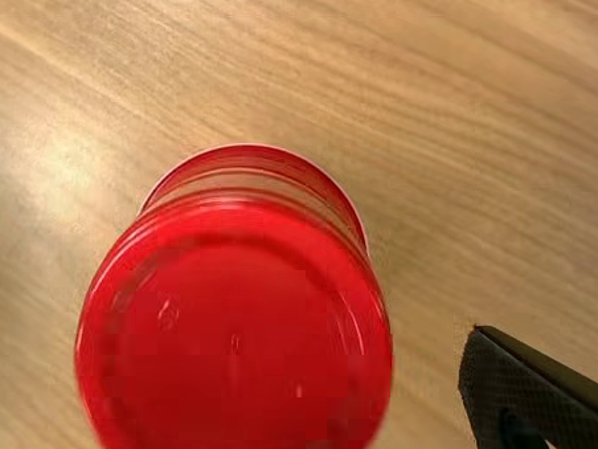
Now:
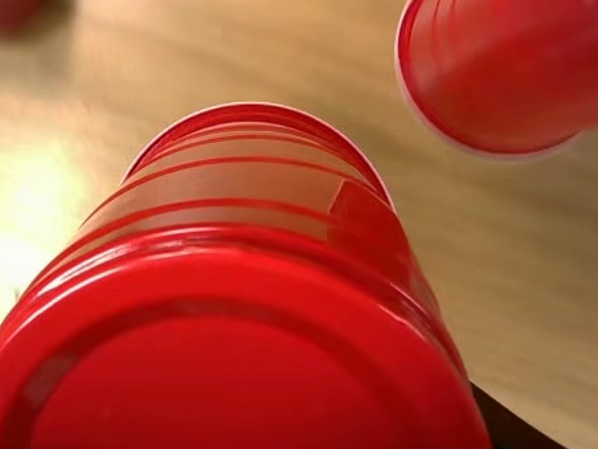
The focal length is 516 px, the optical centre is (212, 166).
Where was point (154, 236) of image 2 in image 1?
moved
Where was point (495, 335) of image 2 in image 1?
out of view
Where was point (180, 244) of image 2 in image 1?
moved
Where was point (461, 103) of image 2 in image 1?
out of view
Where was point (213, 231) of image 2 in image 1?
moved
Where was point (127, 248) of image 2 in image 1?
moved
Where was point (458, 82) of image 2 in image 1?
out of view
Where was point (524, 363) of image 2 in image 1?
out of view
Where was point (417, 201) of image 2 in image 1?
out of view
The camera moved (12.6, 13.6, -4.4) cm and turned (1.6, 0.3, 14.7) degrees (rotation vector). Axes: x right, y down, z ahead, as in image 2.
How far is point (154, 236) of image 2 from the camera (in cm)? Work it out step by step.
In image 1: it moved, so can't triangulate
Estimated depth ≈ 5.8 cm
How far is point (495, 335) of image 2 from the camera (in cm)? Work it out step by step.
In image 1: out of view, so can't triangulate
Estimated depth ≈ 22.9 cm
